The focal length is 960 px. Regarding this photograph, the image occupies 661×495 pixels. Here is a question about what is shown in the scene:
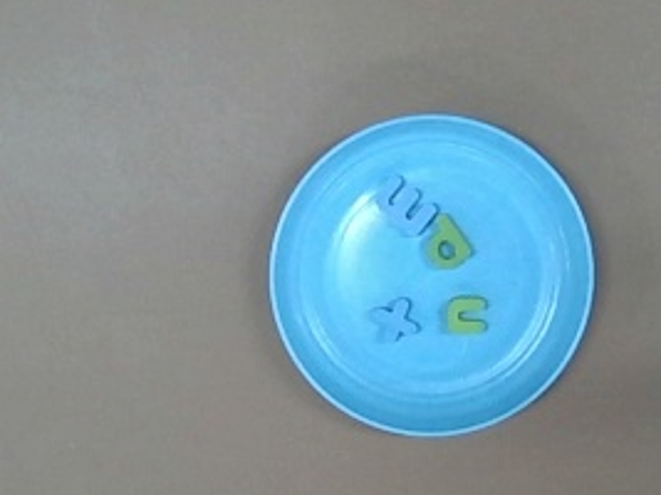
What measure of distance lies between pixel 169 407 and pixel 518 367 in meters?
0.230

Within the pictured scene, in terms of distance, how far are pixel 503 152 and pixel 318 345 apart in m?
0.167

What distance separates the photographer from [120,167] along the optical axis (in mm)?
626

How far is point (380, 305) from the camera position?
615mm

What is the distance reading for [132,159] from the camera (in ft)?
2.050

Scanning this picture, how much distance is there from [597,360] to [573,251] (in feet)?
0.254

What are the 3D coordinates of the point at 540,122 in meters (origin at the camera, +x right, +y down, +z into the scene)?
(0.132, -0.077, 0.604)

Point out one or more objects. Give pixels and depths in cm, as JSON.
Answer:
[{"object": "blue plate", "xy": [332, 261], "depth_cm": 61.5}]

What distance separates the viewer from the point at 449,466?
2.043 ft

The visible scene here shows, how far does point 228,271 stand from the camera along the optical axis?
0.625 m

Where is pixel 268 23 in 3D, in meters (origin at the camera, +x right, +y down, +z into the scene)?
(-0.038, -0.138, 0.612)

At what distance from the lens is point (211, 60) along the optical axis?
617mm

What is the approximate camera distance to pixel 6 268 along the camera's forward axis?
63.6 centimetres

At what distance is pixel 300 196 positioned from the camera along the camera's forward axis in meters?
0.595

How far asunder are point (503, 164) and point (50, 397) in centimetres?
33.2
